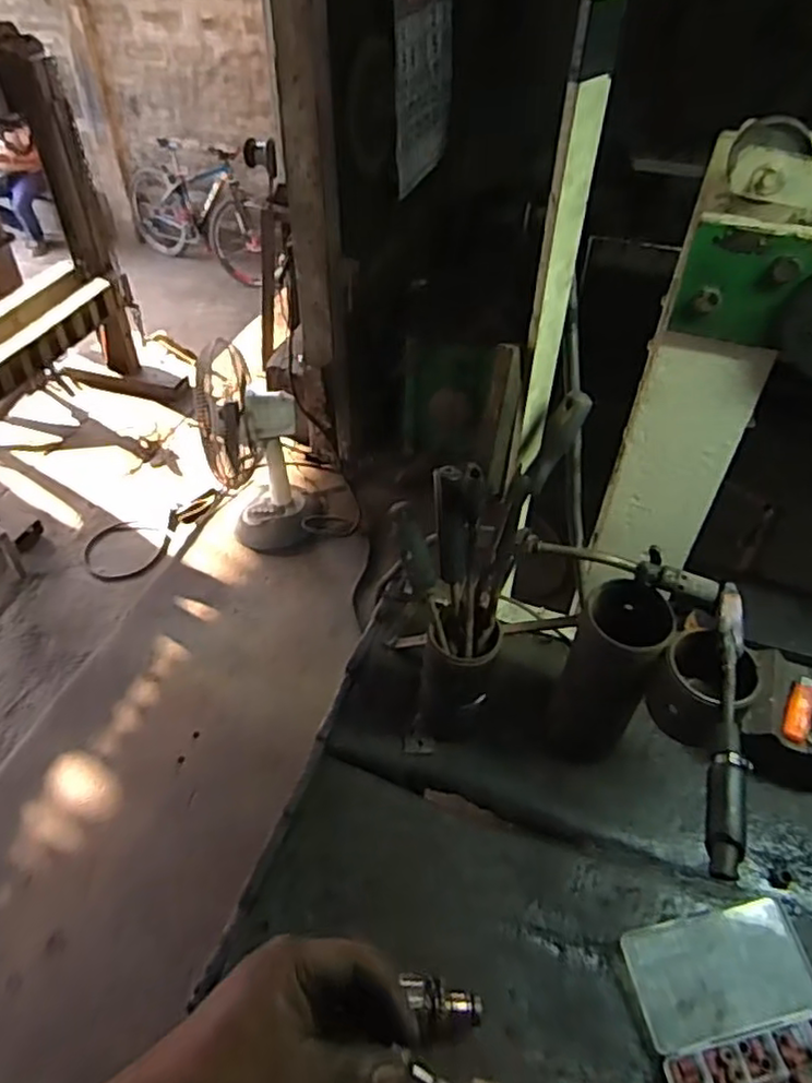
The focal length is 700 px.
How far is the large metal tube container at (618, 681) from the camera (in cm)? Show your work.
Endpoints: (645, 585), (563, 757)
True size ≈ 21.1 cm
Size in pixels = √((645 − 563)² + (757 − 585)²) = 191 px
Depth = focal length × true size ÷ size in pixels = 700 × 21.1 ÷ 191 = 77.3 cm
